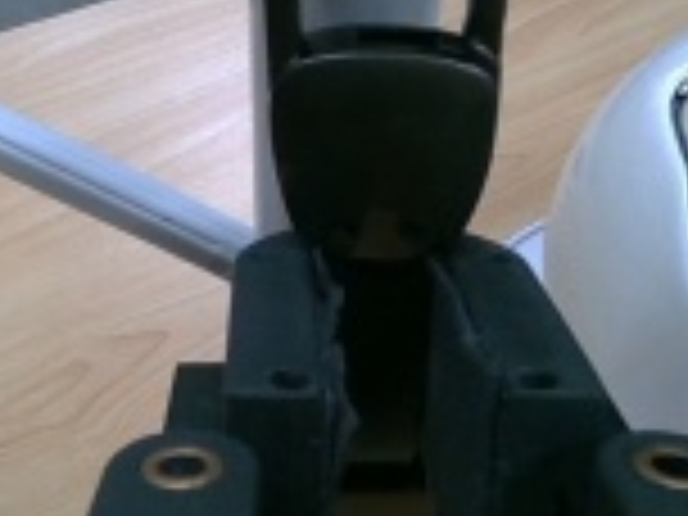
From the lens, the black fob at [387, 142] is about 10 centimetres away.
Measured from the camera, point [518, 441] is 8 centimetres away.
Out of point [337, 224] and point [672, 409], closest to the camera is point [337, 224].
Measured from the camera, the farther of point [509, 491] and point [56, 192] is point [56, 192].
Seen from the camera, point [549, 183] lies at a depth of 36 centimetres.
